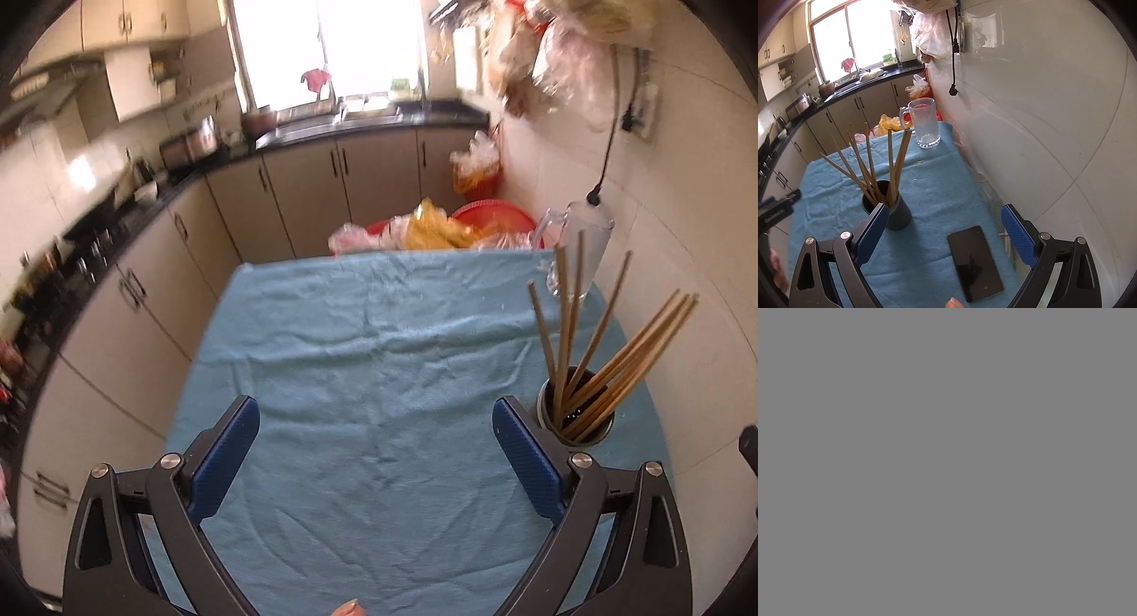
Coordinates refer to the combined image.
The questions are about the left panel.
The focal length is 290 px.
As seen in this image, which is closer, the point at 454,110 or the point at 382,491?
the point at 382,491

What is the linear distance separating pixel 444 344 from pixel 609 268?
476mm

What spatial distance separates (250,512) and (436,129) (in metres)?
1.42

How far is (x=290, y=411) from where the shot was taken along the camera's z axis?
0.34 meters

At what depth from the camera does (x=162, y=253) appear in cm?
95.9

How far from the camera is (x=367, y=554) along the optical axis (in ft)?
0.72

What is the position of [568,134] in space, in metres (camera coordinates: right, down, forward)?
(0.498, -0.473, 0.524)

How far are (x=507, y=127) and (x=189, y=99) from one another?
1942 mm

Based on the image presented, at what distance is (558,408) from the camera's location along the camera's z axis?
21.9 centimetres

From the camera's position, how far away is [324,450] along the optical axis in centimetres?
30.6

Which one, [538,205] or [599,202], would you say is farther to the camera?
[538,205]

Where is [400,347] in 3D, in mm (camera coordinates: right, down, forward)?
(31, 43, 392)

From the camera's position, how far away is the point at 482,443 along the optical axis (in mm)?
292

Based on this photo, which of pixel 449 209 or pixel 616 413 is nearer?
pixel 616 413

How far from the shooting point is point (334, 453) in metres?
0.30

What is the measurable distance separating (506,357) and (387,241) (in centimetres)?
58.1

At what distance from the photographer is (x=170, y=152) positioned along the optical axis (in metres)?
1.05
